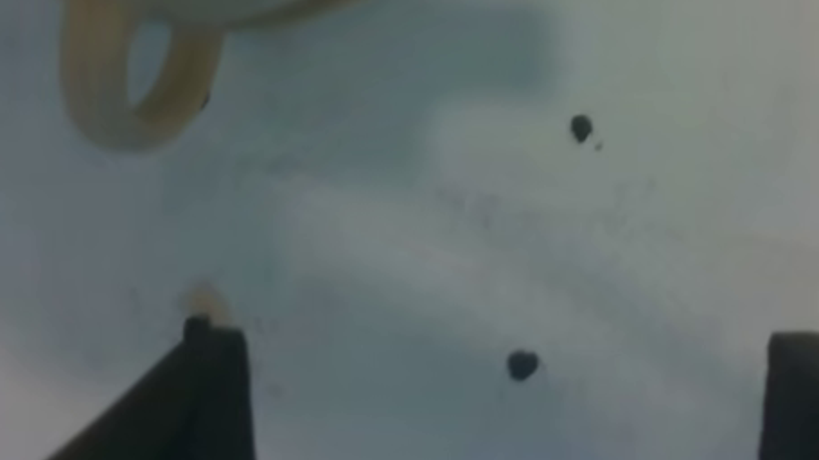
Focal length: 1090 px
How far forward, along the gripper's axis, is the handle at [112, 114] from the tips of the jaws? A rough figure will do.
5 inches or so.
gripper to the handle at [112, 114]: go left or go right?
It's left for the handle at [112, 114].
